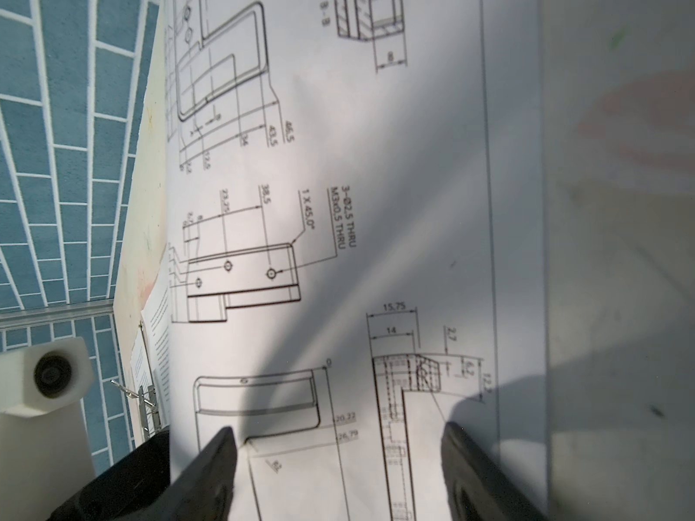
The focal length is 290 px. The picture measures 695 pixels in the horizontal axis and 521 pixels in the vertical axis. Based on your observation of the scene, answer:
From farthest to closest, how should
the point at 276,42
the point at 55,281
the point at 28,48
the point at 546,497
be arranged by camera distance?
the point at 55,281 > the point at 28,48 > the point at 276,42 > the point at 546,497

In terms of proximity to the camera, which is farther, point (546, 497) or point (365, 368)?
point (365, 368)

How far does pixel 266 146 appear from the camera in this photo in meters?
0.100

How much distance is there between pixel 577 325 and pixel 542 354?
11 mm

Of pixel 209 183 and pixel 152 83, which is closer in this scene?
pixel 209 183

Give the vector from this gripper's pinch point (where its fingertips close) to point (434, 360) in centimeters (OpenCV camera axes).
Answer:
(3.4, -2.2, 0.6)

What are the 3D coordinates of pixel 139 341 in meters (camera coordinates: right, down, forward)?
(-0.361, 0.133, 0.483)

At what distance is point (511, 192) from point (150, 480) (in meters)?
0.197

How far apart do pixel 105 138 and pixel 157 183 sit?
153 millimetres

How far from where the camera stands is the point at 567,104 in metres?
0.072

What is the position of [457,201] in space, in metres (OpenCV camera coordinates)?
(0.032, -0.016, 0.088)

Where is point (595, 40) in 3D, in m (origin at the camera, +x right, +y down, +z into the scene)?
(0.054, -0.045, 0.068)

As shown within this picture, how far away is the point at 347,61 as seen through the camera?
92 millimetres

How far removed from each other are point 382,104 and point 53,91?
444 mm

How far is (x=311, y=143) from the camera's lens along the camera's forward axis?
0.096 metres

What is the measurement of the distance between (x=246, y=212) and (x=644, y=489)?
12.4 cm

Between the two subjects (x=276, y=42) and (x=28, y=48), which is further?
(x=28, y=48)

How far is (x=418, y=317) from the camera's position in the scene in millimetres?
99

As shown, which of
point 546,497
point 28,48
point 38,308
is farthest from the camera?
point 38,308

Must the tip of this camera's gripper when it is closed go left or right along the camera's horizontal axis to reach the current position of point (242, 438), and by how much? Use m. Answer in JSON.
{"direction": "left", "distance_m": 0.037}

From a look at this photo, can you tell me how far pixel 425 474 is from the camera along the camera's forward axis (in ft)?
0.338

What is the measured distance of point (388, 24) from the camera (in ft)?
0.294

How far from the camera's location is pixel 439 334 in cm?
9.6

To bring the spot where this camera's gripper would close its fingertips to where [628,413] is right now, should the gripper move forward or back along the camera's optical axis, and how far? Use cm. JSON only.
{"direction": "back", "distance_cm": 2.6}

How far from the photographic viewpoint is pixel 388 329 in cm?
10.4

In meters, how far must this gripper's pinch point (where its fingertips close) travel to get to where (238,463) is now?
0.052

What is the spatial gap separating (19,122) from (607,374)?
55.6 cm
